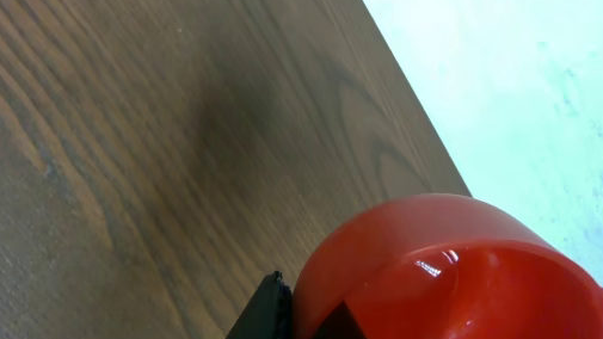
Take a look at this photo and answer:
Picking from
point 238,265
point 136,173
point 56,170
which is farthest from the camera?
point 238,265

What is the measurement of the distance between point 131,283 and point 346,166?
214 millimetres

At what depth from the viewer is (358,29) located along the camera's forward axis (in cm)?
41.5

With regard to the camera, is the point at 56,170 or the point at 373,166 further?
the point at 373,166

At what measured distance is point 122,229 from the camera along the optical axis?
0.818ft

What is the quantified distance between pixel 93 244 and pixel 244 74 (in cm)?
17.0

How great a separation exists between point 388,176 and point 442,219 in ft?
1.098

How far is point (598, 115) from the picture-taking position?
35.5cm

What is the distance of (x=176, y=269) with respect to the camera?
266 mm

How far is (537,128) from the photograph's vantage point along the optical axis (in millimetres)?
396

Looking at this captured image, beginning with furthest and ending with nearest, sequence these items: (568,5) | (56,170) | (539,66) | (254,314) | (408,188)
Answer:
(408,188), (539,66), (568,5), (56,170), (254,314)

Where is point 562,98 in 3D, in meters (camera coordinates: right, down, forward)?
(0.248, -0.067, 0.365)

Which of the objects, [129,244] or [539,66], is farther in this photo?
[539,66]

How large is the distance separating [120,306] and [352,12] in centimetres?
35.0

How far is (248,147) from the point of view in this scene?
314 mm

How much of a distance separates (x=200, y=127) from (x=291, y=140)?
0.085 metres

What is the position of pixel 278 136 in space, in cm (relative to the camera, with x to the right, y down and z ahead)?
(-2.0, -2.8, 33.4)

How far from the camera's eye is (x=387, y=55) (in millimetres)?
438

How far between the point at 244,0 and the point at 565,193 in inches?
15.30

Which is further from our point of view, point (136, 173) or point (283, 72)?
point (283, 72)

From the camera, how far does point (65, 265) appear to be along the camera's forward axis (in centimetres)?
22.8

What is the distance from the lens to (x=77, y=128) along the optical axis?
241 millimetres

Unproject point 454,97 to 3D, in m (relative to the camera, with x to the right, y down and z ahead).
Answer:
(0.170, -0.081, 0.431)
